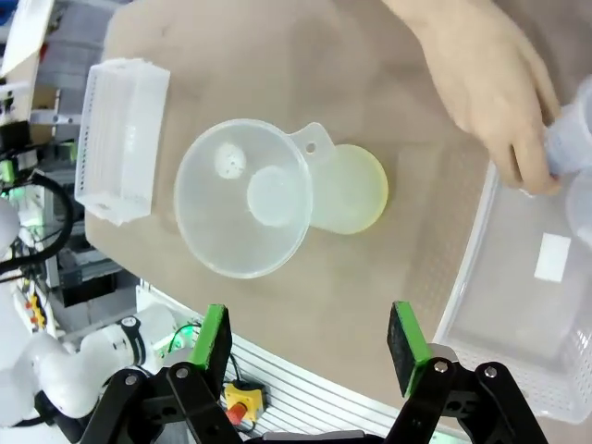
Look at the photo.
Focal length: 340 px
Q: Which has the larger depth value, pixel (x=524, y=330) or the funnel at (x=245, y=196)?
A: Pixel (x=524, y=330)
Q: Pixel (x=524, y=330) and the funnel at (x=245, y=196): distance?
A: Approximately 0.338 metres
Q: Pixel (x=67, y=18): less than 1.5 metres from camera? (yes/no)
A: No
